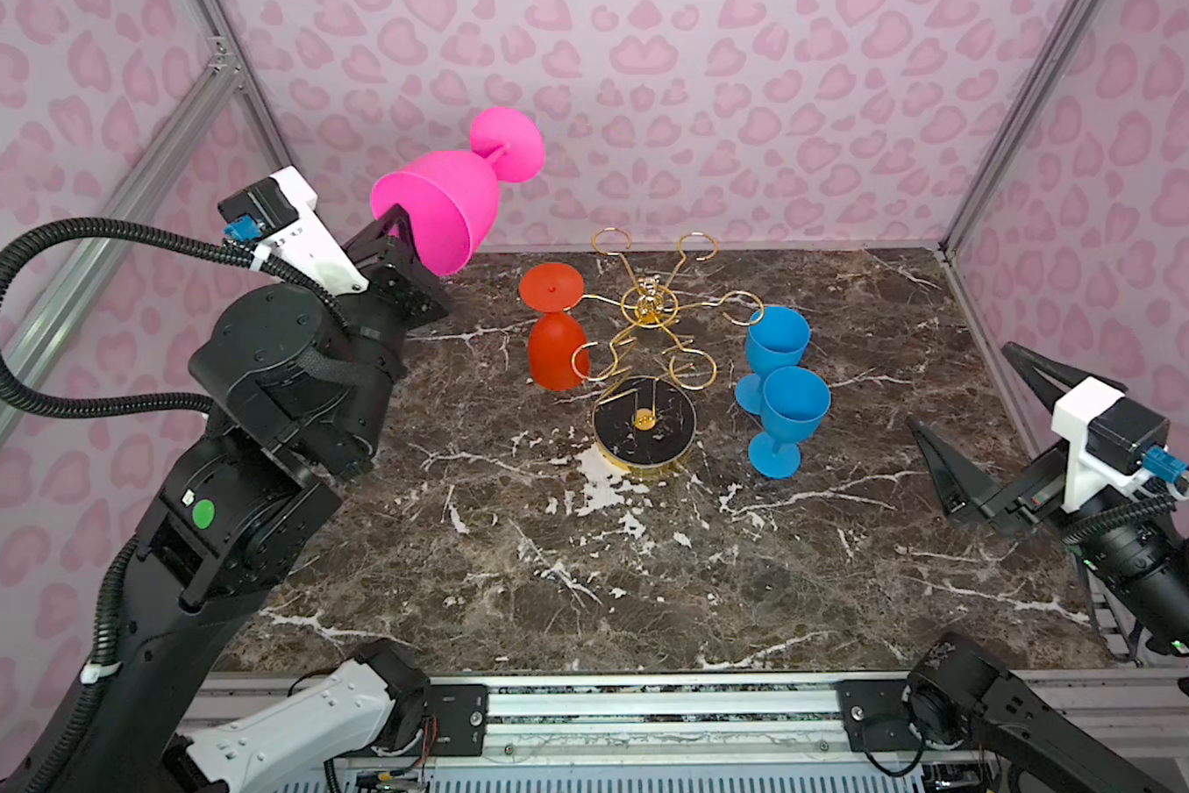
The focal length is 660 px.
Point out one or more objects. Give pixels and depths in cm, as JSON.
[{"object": "gold wire glass rack", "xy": [645, 411], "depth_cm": 97.6}]
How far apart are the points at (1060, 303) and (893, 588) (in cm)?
51.5
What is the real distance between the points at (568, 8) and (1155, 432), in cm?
83.4
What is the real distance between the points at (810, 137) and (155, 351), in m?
1.00
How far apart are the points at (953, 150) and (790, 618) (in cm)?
80.0
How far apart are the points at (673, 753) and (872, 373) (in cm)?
61.5
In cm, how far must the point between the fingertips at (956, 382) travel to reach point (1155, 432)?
14.7
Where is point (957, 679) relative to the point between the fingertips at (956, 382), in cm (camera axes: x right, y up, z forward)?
8.0, -31.3, 14.7
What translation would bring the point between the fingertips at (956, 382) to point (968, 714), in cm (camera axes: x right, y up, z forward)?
7.8, -33.4, 12.5
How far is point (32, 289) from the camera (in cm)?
65.1
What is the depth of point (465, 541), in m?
0.89
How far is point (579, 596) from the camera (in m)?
0.84
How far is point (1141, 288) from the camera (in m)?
0.85
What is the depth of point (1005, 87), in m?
1.02
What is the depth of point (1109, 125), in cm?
89.4
